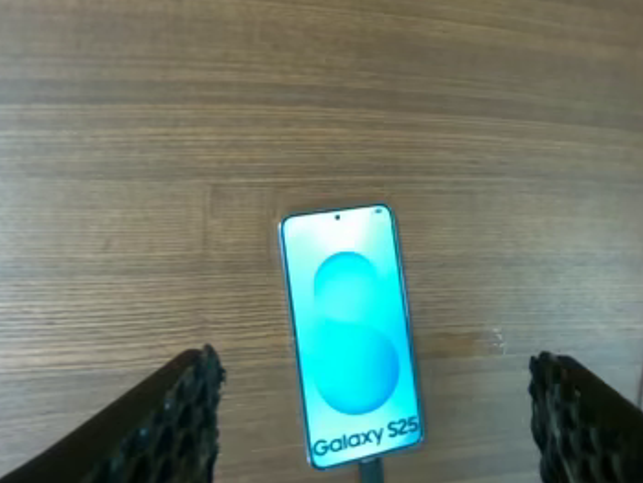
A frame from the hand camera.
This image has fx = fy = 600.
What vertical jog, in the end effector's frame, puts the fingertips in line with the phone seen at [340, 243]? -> 12.0 cm down
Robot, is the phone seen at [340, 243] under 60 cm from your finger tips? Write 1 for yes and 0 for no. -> 1
